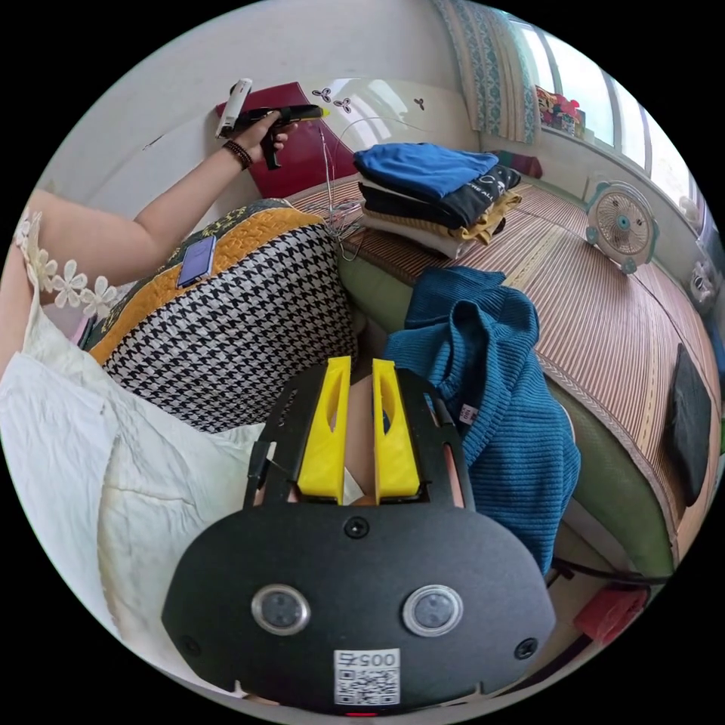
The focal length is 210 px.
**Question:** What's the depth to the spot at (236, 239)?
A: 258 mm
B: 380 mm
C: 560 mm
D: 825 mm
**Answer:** B

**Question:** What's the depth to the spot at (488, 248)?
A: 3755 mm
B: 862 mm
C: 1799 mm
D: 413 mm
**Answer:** D

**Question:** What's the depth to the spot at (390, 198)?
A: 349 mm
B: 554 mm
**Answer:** A

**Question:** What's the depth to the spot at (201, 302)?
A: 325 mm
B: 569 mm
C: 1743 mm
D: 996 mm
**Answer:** A

